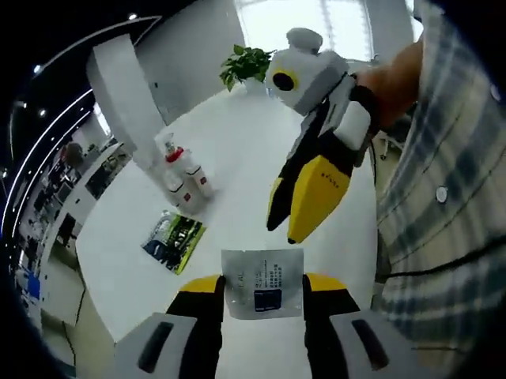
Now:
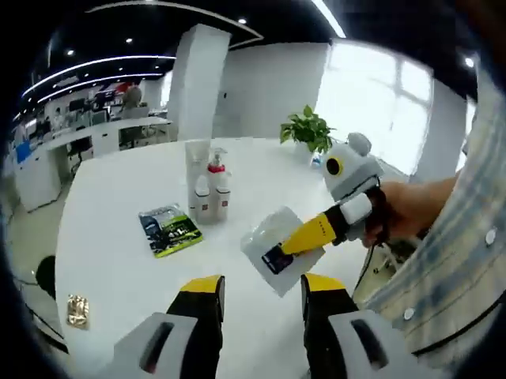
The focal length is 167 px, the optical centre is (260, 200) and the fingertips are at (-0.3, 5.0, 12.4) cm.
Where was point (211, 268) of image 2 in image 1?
[228, 248]
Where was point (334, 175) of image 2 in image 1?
[289, 91]
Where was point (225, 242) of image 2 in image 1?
[228, 213]
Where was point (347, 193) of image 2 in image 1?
[318, 103]
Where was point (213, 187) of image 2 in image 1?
[182, 174]
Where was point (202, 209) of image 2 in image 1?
[186, 201]
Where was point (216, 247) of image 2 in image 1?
[222, 225]
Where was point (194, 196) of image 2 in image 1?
[171, 194]
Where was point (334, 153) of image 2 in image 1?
[276, 66]
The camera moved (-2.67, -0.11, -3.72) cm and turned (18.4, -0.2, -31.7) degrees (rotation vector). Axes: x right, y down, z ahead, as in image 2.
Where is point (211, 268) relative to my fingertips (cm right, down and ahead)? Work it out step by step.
Same point in image 1: (228, 248)
Lens distortion: small
Corrected for the turn = (228, 248) rotated by (-18.4, 0.2, 31.7) degrees = (185, 282)
Shift in x = 185 − 211 = -26 px
Pixels from centre = 185 − 260 = -75 px
Depth = (focal length × move right − pixels from centre × move ahead) ÷ shift = (167 × (-2.67) − (-75) × (-3.72)) ÷ (-26) = (-445.89 − 279) ÷ (-26) = -724.89 ÷ (-26) = 27.9 cm
Right of the camera ≈ -9.0 cm
Down from the camera ≈ 12.4 cm
From the fingertips = (right, down, depth) − fingertips = (-9.0, 12.4, 27.9) − (-0.3, 5.0, 12.4) = (-8.7, 7.4, 15.5) cm
If I closed now, would that point be between the fingertips? no
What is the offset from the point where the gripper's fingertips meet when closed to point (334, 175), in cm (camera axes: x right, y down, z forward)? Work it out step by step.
Same point in image 1: (289, 91)
Lens distortion: too large to triangulate
Depth ≈ 20.4 cm
Right of the camera ≈ 9.7 cm
Down from the camera ≈ -3.2 cm
From the fingertips = (right, down, depth) − fingertips = (9.7, -3.2, 20.4) − (-0.3, 5.0, 12.4) = (10.0, -8.2, 8.0) cm
If I closed now, would that point be between the fingertips? no
